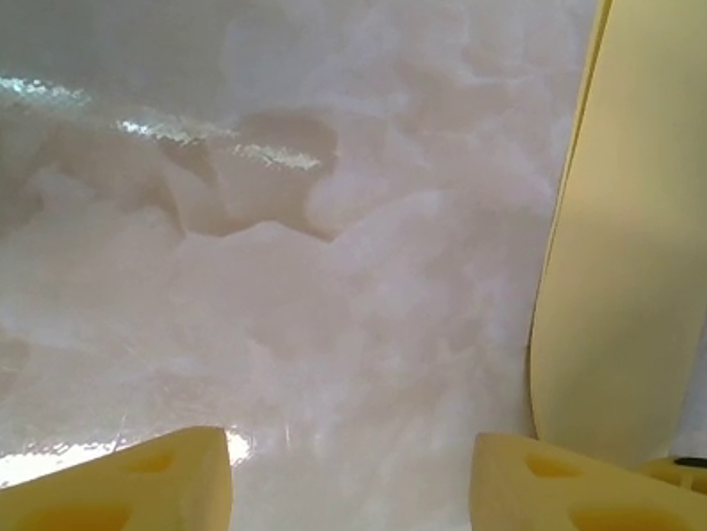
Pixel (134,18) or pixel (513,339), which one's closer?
pixel (134,18)
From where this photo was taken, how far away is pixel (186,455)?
3.2 inches
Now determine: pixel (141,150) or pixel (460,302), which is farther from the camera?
pixel (460,302)
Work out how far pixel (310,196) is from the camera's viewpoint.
5.9 inches
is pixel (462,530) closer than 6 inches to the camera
no
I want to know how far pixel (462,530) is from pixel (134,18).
6.7 inches
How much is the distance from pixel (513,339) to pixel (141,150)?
4.8 inches
